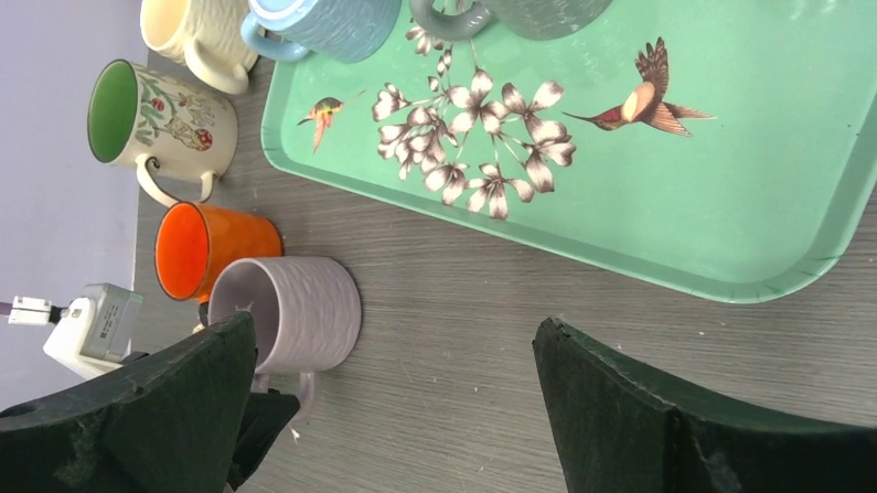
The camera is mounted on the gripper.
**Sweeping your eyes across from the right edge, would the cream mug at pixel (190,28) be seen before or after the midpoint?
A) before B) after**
B)

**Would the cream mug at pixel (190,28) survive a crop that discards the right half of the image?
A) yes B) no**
A)

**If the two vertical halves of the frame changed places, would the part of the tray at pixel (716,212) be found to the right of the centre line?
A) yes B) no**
B)

